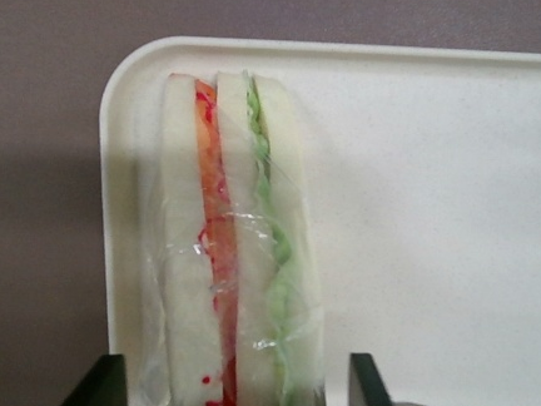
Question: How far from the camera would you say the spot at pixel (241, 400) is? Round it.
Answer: It's about 6 inches away.

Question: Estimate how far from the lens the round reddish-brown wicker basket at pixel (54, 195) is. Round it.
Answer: I can't tell, because I don't see any round reddish-brown wicker basket.

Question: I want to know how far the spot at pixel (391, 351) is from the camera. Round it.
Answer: Approximately 9 inches.

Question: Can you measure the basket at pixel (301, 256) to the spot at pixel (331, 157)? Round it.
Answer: I don't see any basket in this image.

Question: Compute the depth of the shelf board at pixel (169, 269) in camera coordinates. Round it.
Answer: I can't answer that: there isn't a shelf board in the photo.

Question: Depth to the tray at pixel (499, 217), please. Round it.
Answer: The camera is 8 inches from the tray at pixel (499, 217).

